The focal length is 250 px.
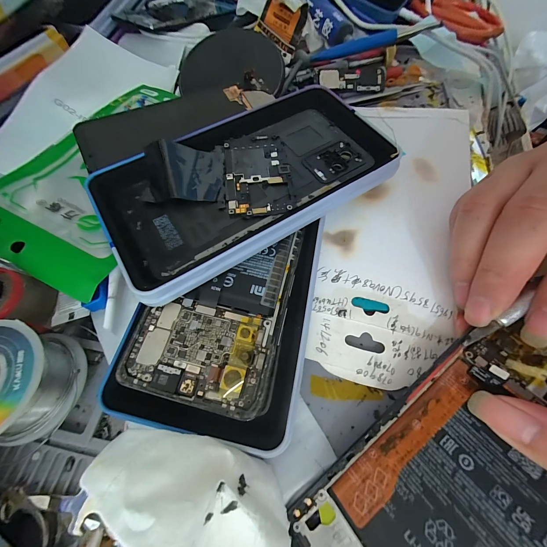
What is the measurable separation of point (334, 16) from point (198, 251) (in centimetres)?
29.5

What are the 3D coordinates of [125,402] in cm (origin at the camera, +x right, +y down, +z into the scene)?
(-7.4, 6.4, 12.2)

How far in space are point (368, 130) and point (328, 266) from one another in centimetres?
10.4

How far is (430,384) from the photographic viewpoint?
121 millimetres

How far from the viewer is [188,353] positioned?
5.03 inches

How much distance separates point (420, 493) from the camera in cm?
10.2

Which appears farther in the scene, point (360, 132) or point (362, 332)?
point (360, 132)

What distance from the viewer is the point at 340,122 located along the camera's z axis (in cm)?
18.3

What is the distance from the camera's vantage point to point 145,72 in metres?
0.237

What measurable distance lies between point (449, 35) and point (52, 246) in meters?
0.413

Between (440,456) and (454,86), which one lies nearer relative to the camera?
(440,456)

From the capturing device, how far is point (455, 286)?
5.44 inches

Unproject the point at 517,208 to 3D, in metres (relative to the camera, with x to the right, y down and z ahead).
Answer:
(0.109, -0.029, 0.110)

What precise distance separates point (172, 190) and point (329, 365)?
14.2 centimetres

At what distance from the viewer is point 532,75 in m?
0.657

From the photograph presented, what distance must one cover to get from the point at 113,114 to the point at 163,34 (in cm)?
12.7

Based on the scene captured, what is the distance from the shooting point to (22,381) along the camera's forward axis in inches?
4.23

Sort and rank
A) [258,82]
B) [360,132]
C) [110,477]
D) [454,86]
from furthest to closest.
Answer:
[454,86] > [258,82] > [360,132] > [110,477]

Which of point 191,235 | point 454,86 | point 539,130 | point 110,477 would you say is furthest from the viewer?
point 539,130

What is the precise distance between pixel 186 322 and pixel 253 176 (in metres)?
0.100

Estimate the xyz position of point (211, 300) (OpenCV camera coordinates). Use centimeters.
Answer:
(-3.5, 1.5, 13.8)

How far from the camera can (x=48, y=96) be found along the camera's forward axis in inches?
7.48

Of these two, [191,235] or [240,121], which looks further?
[240,121]
